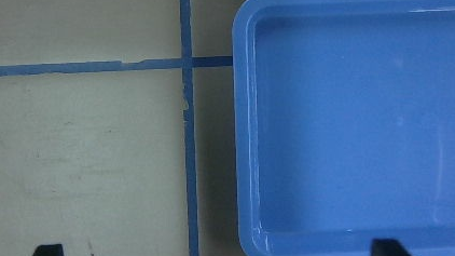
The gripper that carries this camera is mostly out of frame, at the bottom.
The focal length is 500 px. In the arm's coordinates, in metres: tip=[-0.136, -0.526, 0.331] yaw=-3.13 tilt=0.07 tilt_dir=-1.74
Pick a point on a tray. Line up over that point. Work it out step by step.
Tray: pixel (376, 92)
Spot straight below the gripper: (185, 114)
Gap right in the picture ≈ 0.188 m
Gap up in the picture ≈ 0.019 m
Picture right, in the arm's axes = (cos(yaw), sin(yaw)) = (cos(-3.13), sin(-3.13)) = (-1.000, -0.012)
Picture up, in the arm's axes = (-sin(yaw), cos(yaw)) = (0.012, -1.000)
Move = gap right × picture right + gap up × picture up = 0.188 × (-1.000, -0.012) + 0.019 × (0.012, -1.000) = (-0.188, -0.021) m
Target = tip + move = (-0.136, -0.526) + (-0.188, -0.021) = (-0.324, -0.547) m
Length of the move = √((-0.188)² + (-0.021)²) = 0.189 m
Already lined up (within 0.02 m)? 0.189 ≥ 0.02, so no
